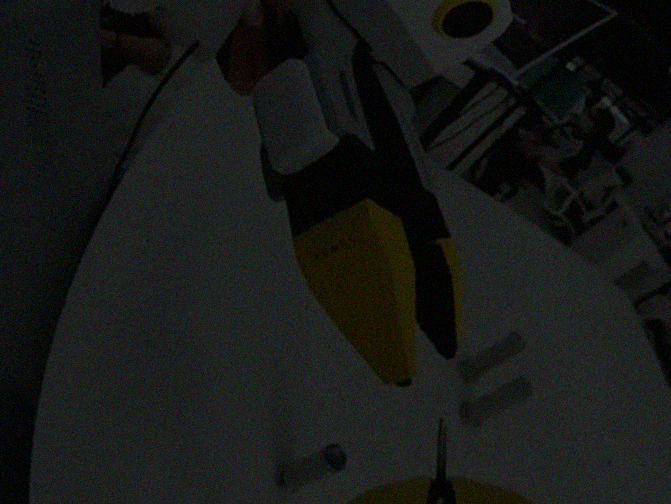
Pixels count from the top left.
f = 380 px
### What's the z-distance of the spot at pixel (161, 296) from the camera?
Maybe 23.5 cm.

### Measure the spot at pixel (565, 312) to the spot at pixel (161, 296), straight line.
57.9 cm or so.

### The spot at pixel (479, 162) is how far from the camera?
230.0 cm, roughly.

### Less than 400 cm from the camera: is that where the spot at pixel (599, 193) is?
yes

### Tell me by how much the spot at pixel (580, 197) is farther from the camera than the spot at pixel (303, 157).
It's 275.9 cm deeper.

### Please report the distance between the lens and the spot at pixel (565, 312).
Around 53.8 cm.

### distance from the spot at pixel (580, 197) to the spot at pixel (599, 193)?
19.2 cm

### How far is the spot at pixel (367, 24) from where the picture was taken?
It's about 12.8 cm away.

